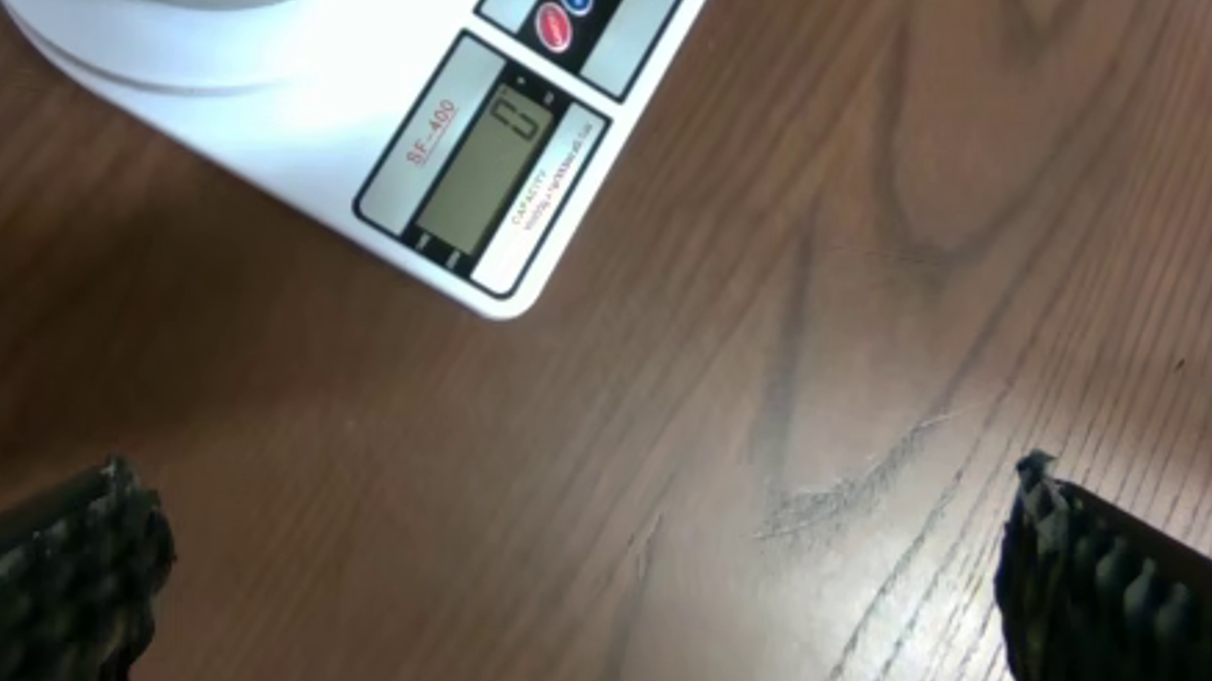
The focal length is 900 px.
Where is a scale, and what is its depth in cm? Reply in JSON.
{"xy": [421, 98], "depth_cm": 27.6}
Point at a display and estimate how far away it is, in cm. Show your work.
Pixel: (513, 125)
Edges: (443, 242), (529, 97)
Size in the image = sqrt((529 - 443)^2 + (242 - 97)^2) = 169 px
Real size: about 5.3 cm
Depth = focal length * real size / size in the image = 900 * 5.3 / 169 = 28.2 cm
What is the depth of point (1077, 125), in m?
0.324
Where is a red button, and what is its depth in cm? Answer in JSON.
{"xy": [549, 17], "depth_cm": 28.9}
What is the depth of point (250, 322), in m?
0.279
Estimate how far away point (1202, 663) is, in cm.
7.0
